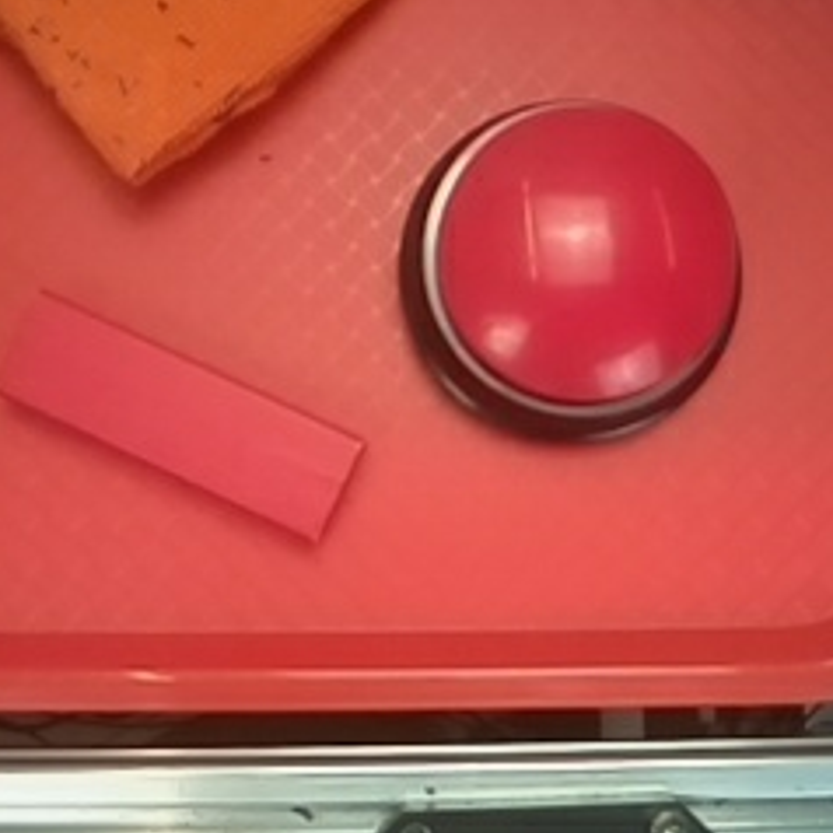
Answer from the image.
From the image, estimate how long the block seen at x=180, y=411 really is. Tell me briefly.
Answer:
close to 86 millimetres
How wide does the red button seen at x=575, y=267 measure? Tell me briefly.
Answer:
About 74 millimetres across.
Find the true width of the block seen at x=180, y=411. Tell me briefly.
Answer:
Approximately 26 millimetres.
